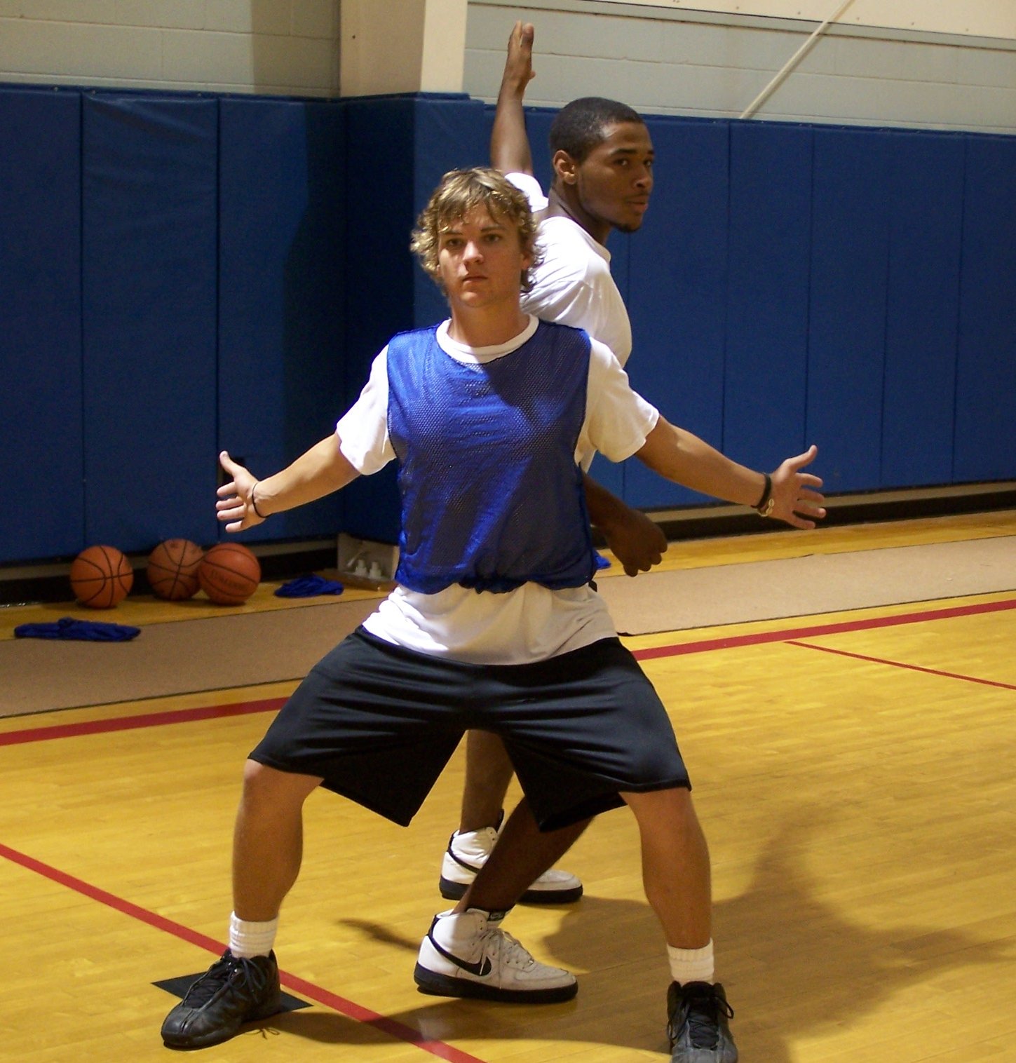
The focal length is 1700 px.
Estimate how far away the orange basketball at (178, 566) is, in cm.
739.8
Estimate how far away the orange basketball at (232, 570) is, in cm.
727.7
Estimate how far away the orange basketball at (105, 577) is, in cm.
715.6
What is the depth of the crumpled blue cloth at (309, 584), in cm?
763.7
